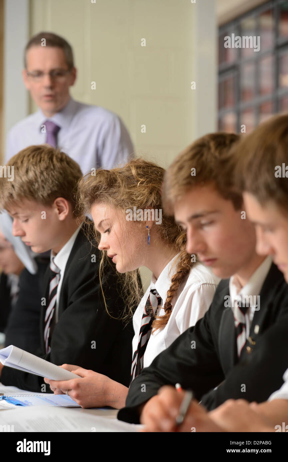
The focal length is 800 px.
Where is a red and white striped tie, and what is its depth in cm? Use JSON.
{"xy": [51, 303], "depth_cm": 212.6}
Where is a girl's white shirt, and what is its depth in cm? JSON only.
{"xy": [181, 306], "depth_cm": 178.0}
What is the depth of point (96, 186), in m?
1.940
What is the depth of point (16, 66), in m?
3.175
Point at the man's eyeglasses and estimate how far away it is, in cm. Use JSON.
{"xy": [51, 73], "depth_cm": 283.7}
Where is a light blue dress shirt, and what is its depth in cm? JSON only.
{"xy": [77, 135], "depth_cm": 285.4}
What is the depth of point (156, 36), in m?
3.195
